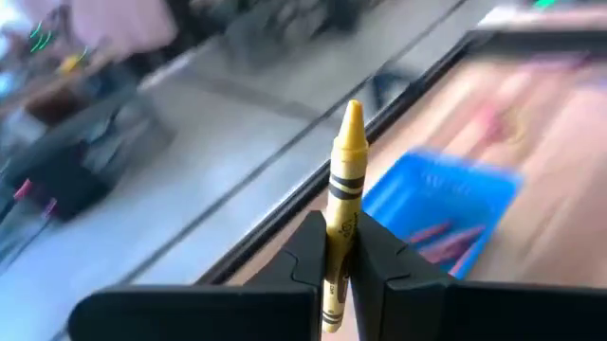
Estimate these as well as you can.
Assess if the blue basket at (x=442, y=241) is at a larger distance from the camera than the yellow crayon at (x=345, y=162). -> yes
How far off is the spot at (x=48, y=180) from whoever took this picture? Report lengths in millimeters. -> 2287 mm
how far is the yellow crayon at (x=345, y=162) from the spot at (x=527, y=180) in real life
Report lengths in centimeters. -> 34.0 cm
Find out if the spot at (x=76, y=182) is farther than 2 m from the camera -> yes
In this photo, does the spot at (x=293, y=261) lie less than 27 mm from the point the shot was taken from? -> no
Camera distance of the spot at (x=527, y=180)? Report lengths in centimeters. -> 32.7 cm
